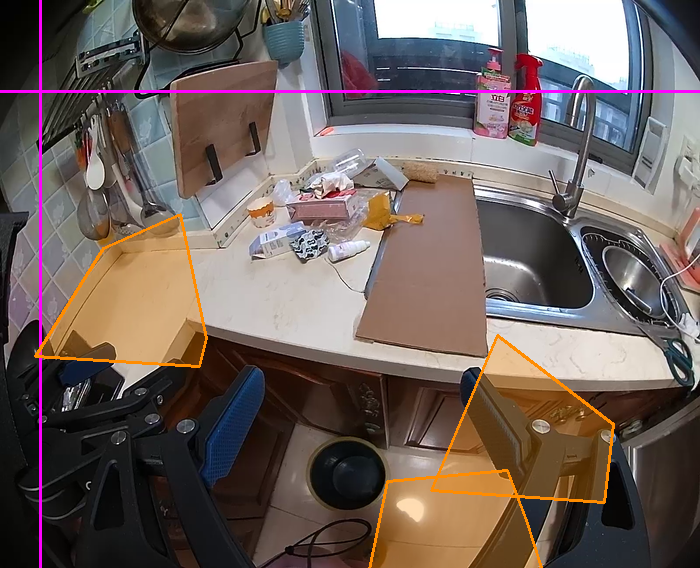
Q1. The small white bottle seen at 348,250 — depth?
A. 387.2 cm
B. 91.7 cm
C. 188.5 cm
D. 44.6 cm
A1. D

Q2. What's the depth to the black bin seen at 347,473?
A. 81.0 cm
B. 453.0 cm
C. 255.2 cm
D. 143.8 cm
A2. A

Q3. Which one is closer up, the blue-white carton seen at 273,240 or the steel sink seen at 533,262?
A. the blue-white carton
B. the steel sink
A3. A

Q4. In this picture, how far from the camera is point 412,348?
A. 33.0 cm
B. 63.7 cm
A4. A

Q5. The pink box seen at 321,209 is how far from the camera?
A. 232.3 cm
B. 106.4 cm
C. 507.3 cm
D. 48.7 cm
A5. D

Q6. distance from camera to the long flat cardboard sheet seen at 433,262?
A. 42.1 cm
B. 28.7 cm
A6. A

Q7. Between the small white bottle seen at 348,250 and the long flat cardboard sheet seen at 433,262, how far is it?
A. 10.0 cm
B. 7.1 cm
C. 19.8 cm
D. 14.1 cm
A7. D

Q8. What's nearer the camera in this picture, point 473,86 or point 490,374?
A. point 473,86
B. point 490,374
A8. B

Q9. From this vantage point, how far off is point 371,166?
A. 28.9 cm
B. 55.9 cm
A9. B

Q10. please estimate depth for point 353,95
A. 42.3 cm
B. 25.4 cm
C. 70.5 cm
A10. C

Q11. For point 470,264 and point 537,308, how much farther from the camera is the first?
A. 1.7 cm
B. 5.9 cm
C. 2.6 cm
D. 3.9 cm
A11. B

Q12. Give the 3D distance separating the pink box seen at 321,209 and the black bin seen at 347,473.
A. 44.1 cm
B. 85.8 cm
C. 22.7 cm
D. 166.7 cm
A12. B

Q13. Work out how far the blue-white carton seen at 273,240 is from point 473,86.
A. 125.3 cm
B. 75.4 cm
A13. B

